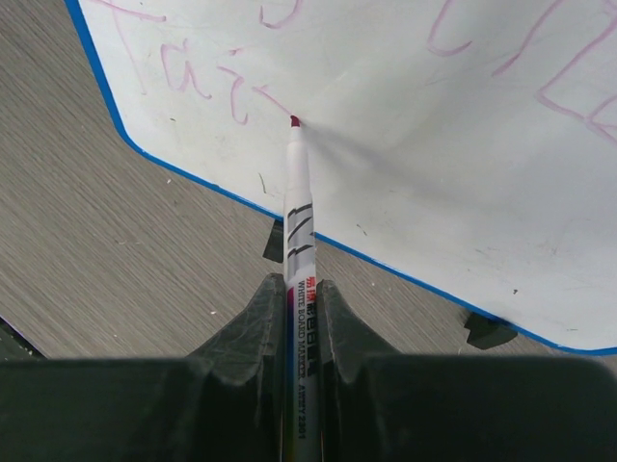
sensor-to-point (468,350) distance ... 28.3 cm
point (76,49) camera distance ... 25.3 cm
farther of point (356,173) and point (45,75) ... Point (45,75)
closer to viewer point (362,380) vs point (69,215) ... Point (362,380)
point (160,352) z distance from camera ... 30.5 cm
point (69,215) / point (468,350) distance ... 28.7 cm
